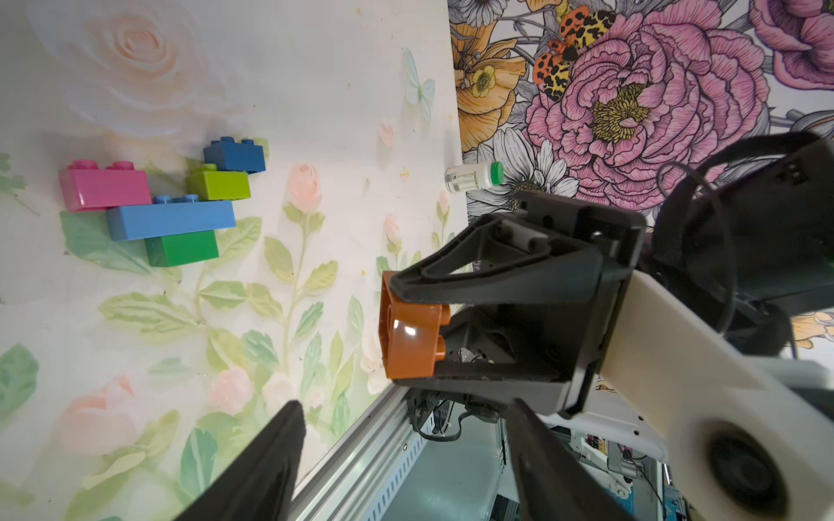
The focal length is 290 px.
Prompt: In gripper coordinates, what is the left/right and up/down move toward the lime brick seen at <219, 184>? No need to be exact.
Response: Left 139 millimeters, up 32 millimeters

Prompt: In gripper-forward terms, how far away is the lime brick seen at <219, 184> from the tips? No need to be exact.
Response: 151 millimeters

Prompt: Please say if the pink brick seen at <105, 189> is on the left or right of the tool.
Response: Left

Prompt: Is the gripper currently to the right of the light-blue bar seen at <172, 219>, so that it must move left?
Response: Yes

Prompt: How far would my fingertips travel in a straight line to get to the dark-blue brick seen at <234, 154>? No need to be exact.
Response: 222 millimeters

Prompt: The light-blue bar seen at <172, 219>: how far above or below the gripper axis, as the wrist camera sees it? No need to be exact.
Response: Up 20 millimeters

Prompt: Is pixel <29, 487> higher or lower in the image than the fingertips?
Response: Lower

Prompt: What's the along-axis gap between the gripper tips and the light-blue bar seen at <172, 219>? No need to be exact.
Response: 116 millimeters

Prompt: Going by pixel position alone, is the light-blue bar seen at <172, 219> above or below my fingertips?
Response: Above

